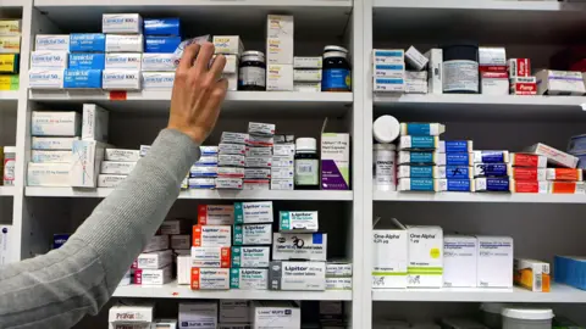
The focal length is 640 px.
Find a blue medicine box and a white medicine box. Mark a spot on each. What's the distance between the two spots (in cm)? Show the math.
Blue medicine box: pixel (82, 78), depth: about 122.2 cm
White medicine box: pixel (390, 255), depth: about 122.2 cm
Gap in the image plane: about 67.4 cm
Depth gap = 122.2 - 122.2 = 0.0 cm
Distance = sqrt(gap in the image plane^2 + depth gap^2) = sqrt(67.4^2 + 0.0^2) = 67.4 cm
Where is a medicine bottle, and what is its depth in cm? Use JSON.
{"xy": [307, 165], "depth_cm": 124.1}
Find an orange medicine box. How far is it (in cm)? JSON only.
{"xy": [532, 274], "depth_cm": 122.8}
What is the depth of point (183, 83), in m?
0.83
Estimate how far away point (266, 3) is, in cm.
123.2
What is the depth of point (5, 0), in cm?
125.0
